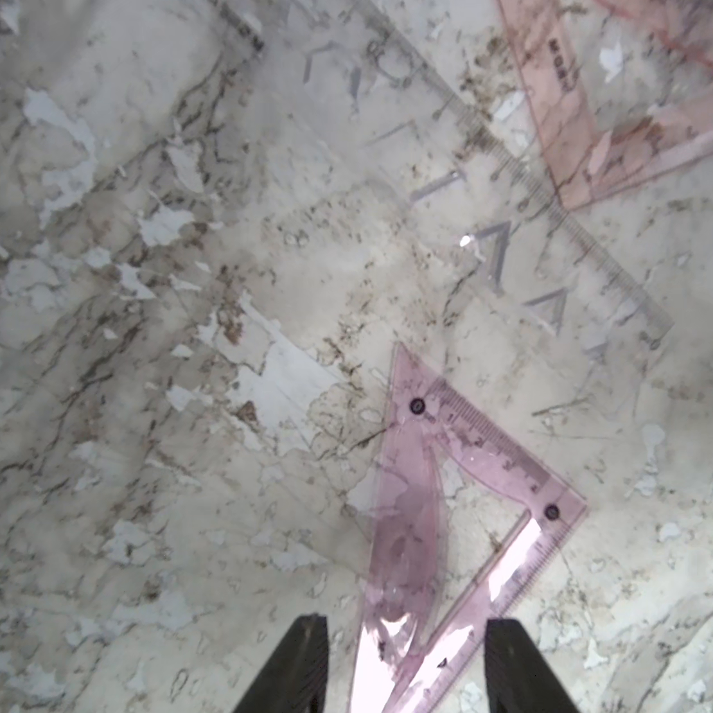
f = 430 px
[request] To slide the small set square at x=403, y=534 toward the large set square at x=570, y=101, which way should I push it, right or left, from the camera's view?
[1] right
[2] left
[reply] 1
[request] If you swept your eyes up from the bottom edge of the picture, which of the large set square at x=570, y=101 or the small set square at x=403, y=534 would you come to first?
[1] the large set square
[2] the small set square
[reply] 2
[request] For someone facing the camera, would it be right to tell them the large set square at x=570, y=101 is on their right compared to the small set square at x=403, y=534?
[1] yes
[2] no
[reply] 2
